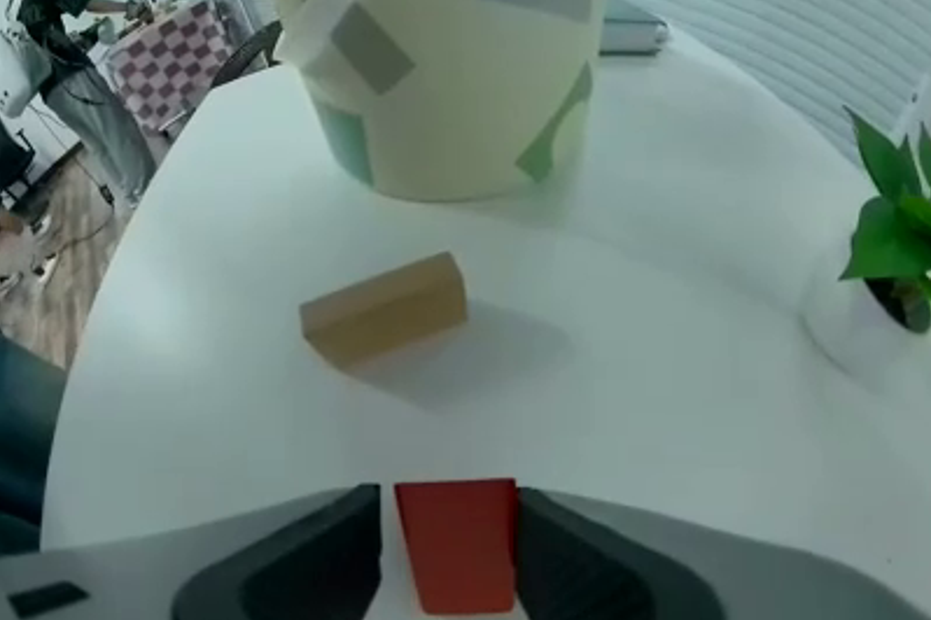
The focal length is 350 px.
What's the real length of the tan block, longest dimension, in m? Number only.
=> 0.060
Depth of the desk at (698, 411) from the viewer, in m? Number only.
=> 0.116
